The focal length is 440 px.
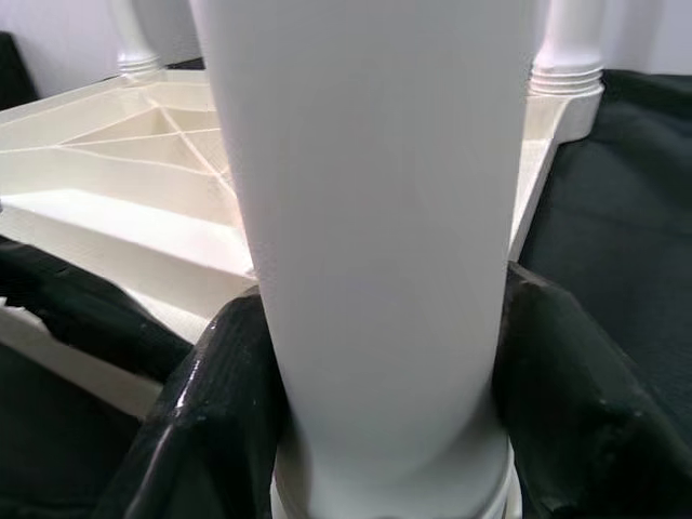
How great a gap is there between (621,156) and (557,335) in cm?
30.2

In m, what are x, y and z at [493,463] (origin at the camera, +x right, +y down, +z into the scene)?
(0.025, 0.035, 0.074)

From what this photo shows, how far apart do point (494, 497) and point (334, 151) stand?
2.54 inches

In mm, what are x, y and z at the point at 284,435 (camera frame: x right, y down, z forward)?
(-10, 30, 72)

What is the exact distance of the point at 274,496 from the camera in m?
0.077

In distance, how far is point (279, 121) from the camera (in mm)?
52

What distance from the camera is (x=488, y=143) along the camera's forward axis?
5.3 centimetres

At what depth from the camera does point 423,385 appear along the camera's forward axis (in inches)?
2.40

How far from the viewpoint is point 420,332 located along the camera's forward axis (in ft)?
0.188

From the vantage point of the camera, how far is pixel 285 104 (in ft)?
0.168

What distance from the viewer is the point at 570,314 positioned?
0.063 meters

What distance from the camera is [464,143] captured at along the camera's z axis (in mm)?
52

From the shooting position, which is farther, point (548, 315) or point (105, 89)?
point (105, 89)

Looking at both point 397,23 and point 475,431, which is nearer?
point 397,23

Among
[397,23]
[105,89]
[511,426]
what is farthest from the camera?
[105,89]

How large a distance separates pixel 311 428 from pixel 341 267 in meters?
0.029

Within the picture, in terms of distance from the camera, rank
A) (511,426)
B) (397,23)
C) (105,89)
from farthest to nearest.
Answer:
1. (105,89)
2. (511,426)
3. (397,23)

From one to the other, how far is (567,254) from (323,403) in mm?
194

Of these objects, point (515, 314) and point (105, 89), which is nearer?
point (515, 314)

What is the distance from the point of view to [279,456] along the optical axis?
75 millimetres

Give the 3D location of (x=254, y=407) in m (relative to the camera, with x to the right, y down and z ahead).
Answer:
(-0.013, 0.021, 0.060)

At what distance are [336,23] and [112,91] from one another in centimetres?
48.8

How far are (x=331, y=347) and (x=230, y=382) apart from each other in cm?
1.4
